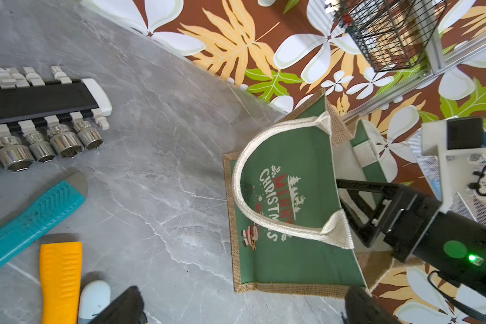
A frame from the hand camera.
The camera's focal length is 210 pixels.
Operator: From the fingertips, how far forward (along the gripper axis) is the socket rail located at (22, 105)?
Robot: 18.6 centimeters
Operator: how far is the socket rail located at (22, 105) off the gripper centerline, left or right?
Robot: left: 25.2 centimeters
Operator: Work out whether, in its camera frame, the gripper shifts up or down to point straight at the socket rail located at (22, 105).
Robot: up
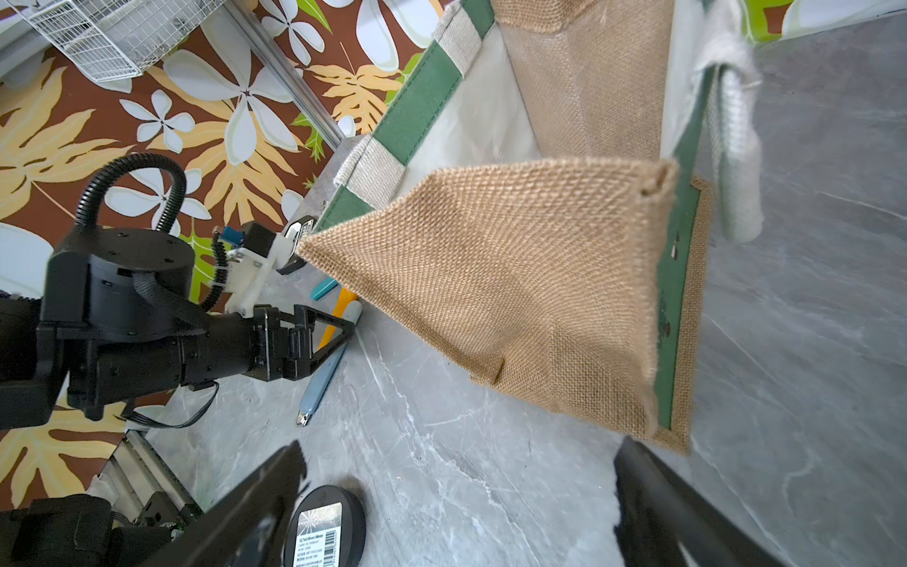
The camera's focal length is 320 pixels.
Operator: From the fingertips, how far forward (along the gripper axis) is the pouch located at (516, 275)?
Robot: 10.9 centimeters
Operator: how far is the pouch located at (516, 275) off the gripper centerline, left or right?
Robot: right: 3.7 centimeters
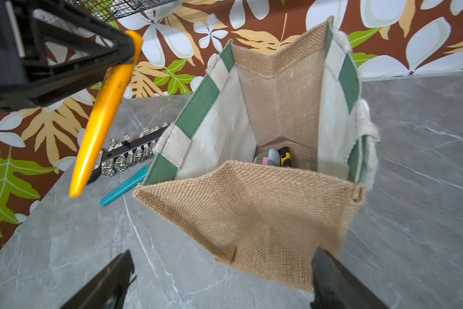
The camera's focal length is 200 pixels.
Operator: From the fingertips, how far forward (along the gripper axis) is the yellow knife?
Robot: 9.0 centimeters
Operator: how far is the yellow knife off the gripper centerline, left or right?
Robot: left: 9.5 centimeters
